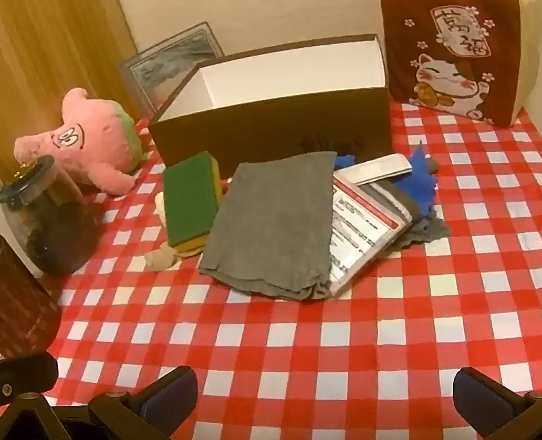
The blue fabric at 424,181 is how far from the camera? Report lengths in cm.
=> I'd estimate 42.9 centimetres.
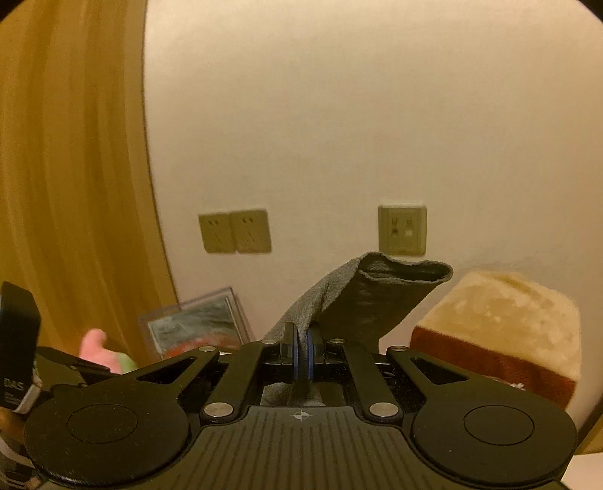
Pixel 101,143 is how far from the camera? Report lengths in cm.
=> I'd estimate 44.7 centimetres.
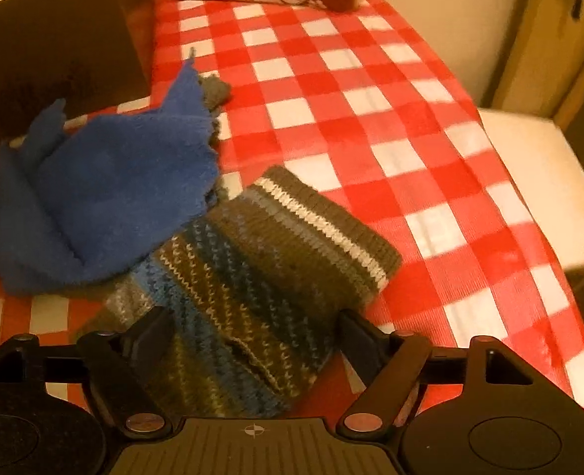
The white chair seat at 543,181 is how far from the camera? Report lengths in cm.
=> I'd estimate 63.1 centimetres.
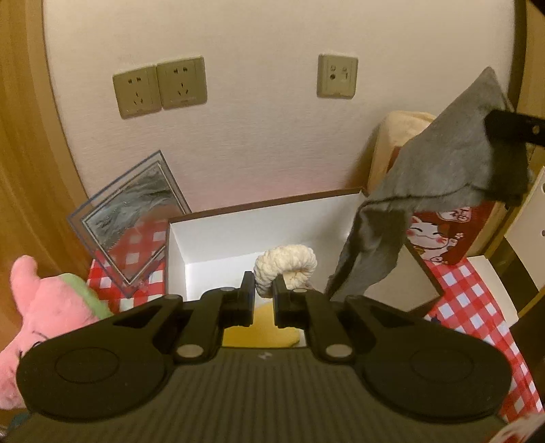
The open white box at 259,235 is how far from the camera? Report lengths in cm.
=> I'd estimate 44.4 centimetres.
